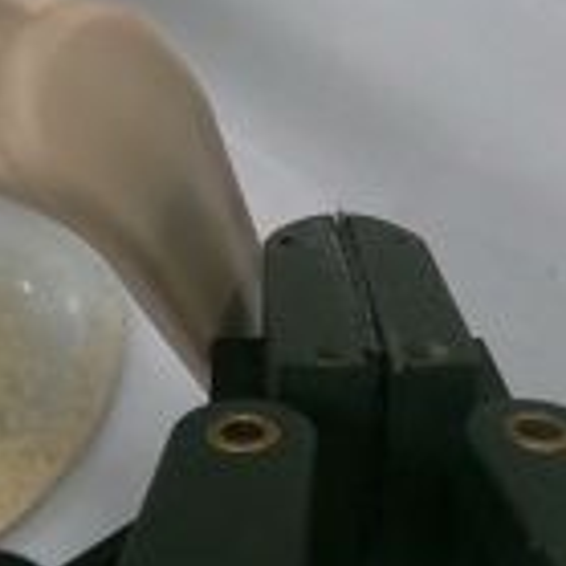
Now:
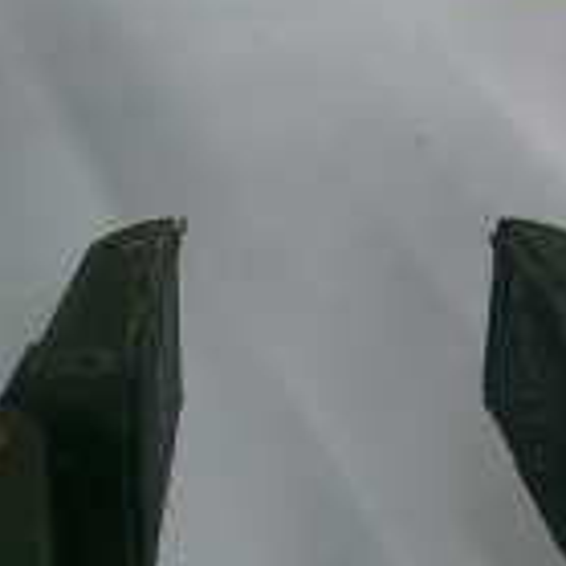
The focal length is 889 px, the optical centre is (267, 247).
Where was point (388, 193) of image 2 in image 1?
out of view
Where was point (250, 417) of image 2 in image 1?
out of view
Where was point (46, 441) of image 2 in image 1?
on the gripper
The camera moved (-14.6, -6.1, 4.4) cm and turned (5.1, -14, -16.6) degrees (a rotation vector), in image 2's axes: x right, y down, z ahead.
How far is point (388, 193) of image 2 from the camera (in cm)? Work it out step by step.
Same point in image 1: out of view, so can't triangulate
Depth: about 21.1 cm
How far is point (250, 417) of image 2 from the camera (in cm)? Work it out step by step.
Same point in image 1: out of view, so can't triangulate
Depth: about 18.3 cm
